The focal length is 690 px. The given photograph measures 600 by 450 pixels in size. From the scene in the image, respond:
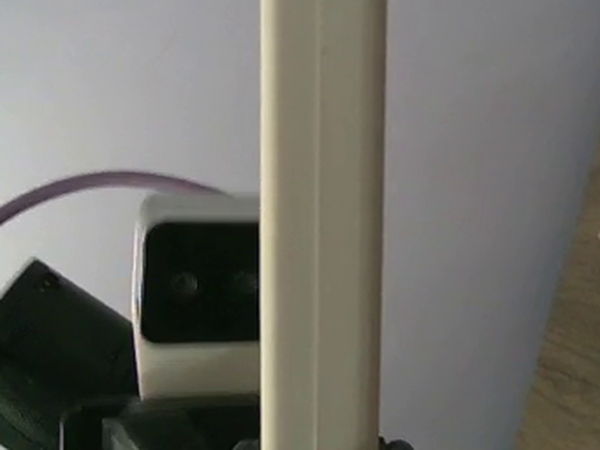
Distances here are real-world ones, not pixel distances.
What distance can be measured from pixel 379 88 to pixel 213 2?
24.53 inches

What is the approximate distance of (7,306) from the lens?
26.2 centimetres

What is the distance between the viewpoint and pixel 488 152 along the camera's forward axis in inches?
26.77

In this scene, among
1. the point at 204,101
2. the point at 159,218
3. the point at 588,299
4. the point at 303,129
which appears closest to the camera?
the point at 303,129

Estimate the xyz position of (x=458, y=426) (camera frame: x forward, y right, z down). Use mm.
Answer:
(688, 160, 204)

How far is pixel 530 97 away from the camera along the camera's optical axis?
68.0 centimetres

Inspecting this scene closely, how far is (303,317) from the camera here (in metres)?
0.070

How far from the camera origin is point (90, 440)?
20.5 cm

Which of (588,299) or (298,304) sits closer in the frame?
(298,304)

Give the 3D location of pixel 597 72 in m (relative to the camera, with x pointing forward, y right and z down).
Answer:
(0.682, 0.298, -0.152)

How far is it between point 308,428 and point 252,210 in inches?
5.43

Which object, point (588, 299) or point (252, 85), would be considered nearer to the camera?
point (588, 299)

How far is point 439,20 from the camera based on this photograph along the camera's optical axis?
675mm

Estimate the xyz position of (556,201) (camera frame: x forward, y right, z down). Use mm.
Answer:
(683, 258, -24)

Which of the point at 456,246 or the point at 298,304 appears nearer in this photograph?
the point at 298,304

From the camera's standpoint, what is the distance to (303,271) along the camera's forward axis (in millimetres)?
70

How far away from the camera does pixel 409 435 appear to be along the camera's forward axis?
68.7 centimetres

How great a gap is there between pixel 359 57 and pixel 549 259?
66.4 cm

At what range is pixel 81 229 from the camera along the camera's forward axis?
651 millimetres

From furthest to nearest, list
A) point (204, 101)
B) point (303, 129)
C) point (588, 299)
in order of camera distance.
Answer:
point (204, 101) > point (588, 299) > point (303, 129)

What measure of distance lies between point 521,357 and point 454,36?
12.94 inches

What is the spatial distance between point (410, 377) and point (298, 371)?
0.638 m

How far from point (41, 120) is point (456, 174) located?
401 millimetres
